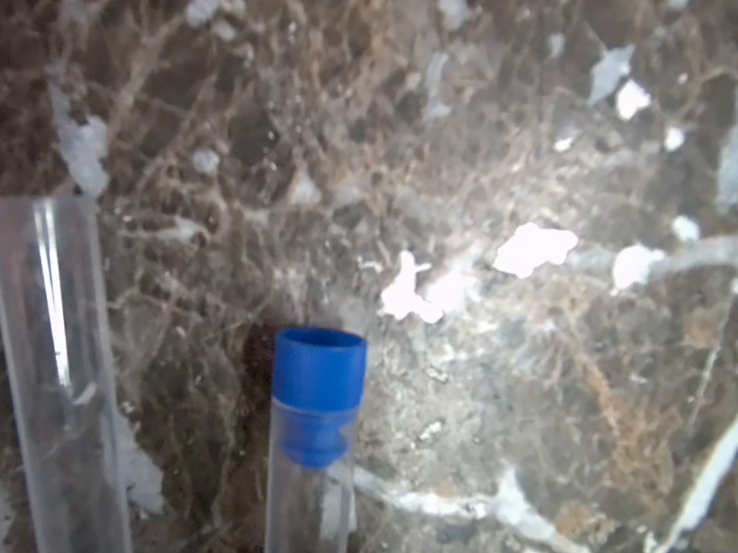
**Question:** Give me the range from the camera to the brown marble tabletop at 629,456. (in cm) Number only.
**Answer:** 10.6

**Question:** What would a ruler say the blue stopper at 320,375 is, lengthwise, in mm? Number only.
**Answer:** 24

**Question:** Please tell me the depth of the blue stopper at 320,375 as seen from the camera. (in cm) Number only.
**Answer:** 8.6

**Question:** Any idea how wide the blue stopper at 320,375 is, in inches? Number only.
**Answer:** 0.6

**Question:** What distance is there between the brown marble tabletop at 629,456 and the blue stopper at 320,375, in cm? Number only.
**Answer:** 6.9

